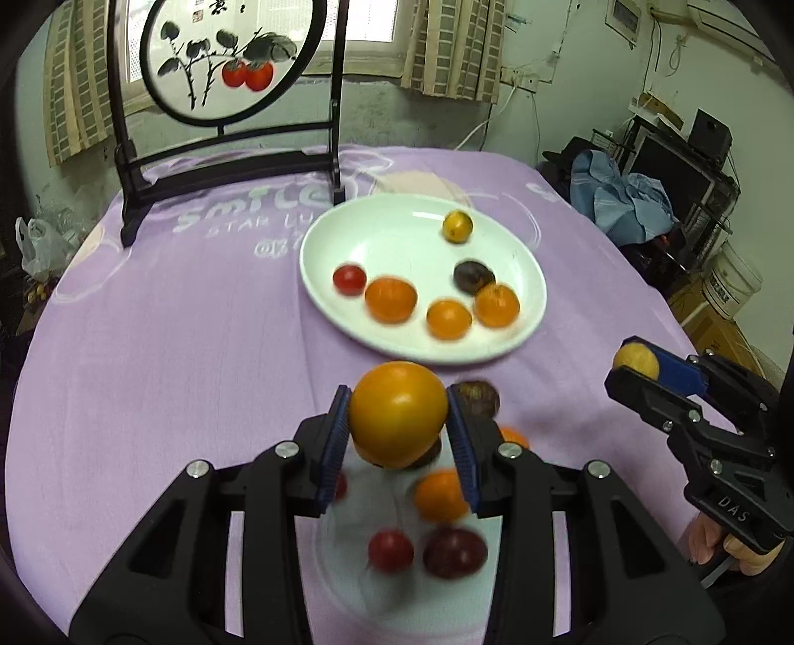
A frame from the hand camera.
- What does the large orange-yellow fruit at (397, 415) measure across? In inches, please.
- I'd say 1.4 in.
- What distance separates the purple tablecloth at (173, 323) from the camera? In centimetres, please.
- It's roughly 23.8 cm from the lens.
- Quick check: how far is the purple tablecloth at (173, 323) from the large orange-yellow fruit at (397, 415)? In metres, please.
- It comes to 0.258 m.
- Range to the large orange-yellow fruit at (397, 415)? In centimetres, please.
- 9.7 cm.
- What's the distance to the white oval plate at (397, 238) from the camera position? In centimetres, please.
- Estimated at 35.4 cm.
